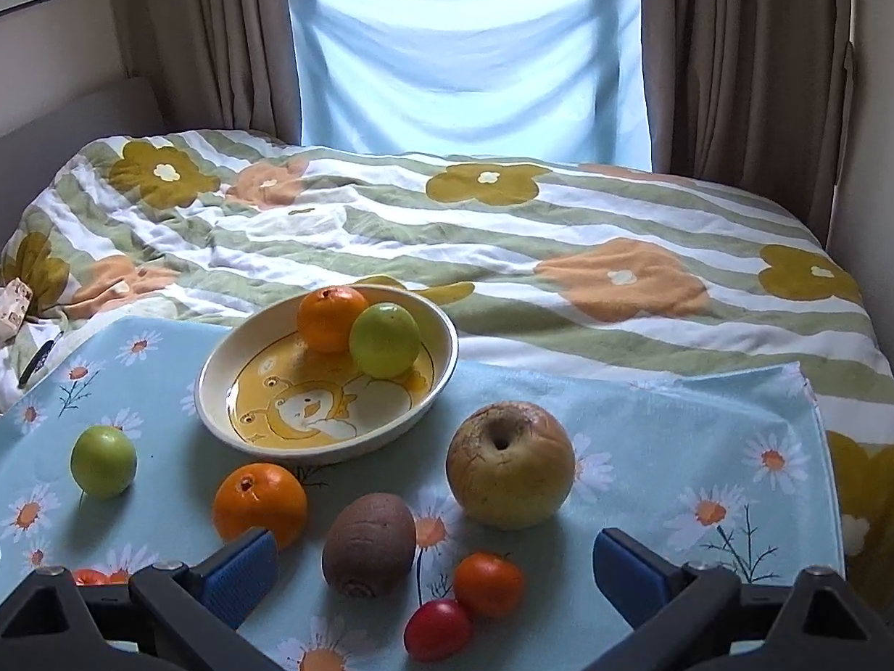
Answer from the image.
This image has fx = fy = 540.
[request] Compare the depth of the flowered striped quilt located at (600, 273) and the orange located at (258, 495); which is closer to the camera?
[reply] orange
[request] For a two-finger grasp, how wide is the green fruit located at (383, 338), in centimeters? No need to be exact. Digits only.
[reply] 5
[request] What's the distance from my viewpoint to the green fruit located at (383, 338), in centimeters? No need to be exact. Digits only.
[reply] 39
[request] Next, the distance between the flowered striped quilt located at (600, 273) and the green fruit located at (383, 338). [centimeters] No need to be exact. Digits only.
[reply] 58
